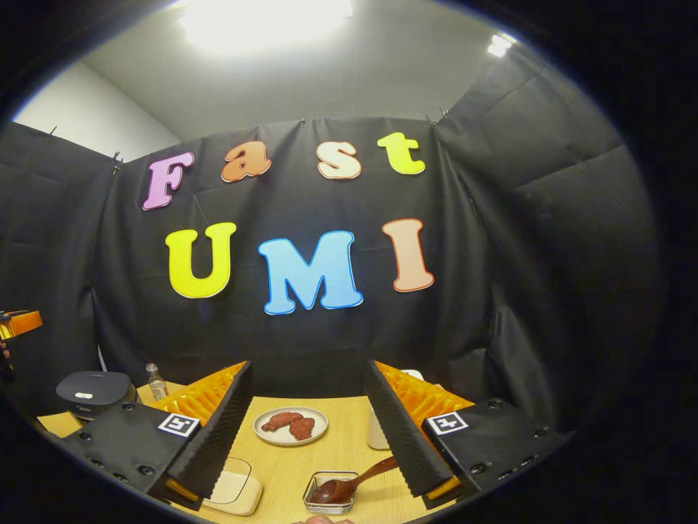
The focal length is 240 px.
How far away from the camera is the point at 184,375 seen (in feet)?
2.22

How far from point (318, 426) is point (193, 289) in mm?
705

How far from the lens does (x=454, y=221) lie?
0.91m

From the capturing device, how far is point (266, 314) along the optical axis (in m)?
0.78

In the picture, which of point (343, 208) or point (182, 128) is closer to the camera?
point (343, 208)

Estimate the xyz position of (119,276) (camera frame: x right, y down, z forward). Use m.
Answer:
(-1.013, 0.066, 0.655)

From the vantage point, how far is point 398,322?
0.84 m

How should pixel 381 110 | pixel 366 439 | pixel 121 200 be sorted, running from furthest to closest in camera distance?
pixel 381 110, pixel 121 200, pixel 366 439

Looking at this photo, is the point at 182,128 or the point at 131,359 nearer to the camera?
the point at 131,359

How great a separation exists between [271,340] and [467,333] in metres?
0.77

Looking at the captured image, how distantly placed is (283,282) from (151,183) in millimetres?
900

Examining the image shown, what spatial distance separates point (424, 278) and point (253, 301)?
65.8 centimetres

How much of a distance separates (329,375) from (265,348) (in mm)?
266

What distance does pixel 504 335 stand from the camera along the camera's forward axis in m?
0.69

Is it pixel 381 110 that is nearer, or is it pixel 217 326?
pixel 217 326

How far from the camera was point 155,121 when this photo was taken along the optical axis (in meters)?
1.35

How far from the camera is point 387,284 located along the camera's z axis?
33.71 inches

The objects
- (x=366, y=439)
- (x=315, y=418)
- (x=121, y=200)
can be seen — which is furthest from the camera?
(x=121, y=200)

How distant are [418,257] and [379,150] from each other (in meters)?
0.61

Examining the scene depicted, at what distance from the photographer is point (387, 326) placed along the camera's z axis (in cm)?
83.1

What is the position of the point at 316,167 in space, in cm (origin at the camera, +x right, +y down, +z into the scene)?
(-12.7, -47.0, 92.8)

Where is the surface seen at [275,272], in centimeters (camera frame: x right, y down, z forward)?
(-26.2, 4.3, 80.6)

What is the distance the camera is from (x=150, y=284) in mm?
704
